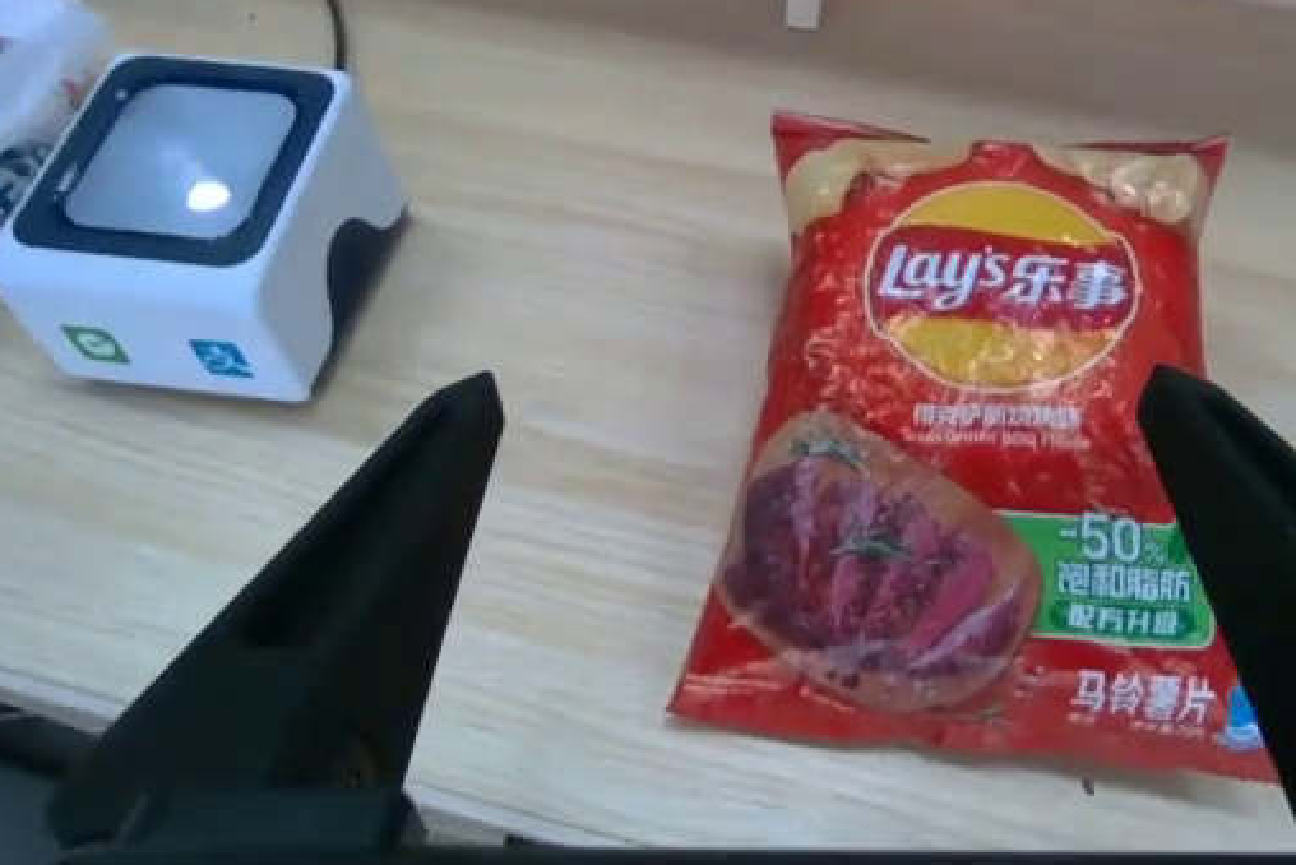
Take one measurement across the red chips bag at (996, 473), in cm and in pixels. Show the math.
Physical size ≈ 20.5 cm
Edges: (972, 748), (1026, 145)
Size in pixels = √((1026 − 972)² + (748 − 145)²) = 605 px
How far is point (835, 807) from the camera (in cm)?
26.1
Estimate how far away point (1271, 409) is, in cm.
34.5
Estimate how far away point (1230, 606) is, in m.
0.097
